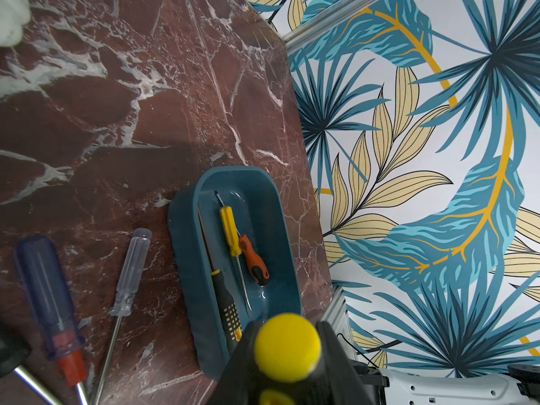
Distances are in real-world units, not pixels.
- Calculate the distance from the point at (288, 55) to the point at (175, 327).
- About 29.0 inches
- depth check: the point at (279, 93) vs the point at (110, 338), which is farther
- The point at (279, 93)
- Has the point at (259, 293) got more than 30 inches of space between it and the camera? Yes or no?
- No
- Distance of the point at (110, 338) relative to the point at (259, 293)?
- About 8.2 inches
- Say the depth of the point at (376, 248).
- About 25.0 inches
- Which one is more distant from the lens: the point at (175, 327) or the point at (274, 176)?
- The point at (274, 176)
